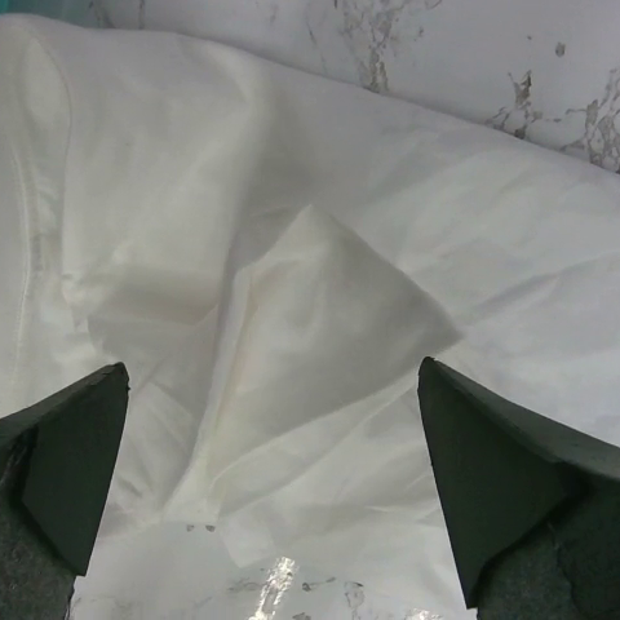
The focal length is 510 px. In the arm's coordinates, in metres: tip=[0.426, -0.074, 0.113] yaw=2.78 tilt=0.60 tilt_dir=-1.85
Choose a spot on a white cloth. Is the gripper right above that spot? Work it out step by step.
White cloth: at (162, 264)
Where the gripper would land: (280, 324)
Gap right in the image ≈ -0.059 m
Gap up in the image ≈ 0.014 m
Image right, in the arm's axes = (cos(yaw), sin(yaw)) = (cos(2.78), sin(2.78)) = (-0.935, 0.354)
Image up, in the arm's axes = (-sin(yaw), cos(yaw)) = (-0.354, -0.935)
Move = gap right * image right + gap up * image up = -0.059 * (-0.935, 0.354) + 0.014 * (-0.354, -0.935) = (0.050, -0.034) m
New position = tip + move = (0.426, -0.074) + (0.050, -0.034) = (0.476, -0.108) m
Length of the move = sqrt(0.050^2 + (-0.034)^2) = 0.060 m
Lined up (within 0.02 m)? 0.060 >= 0.02, so no
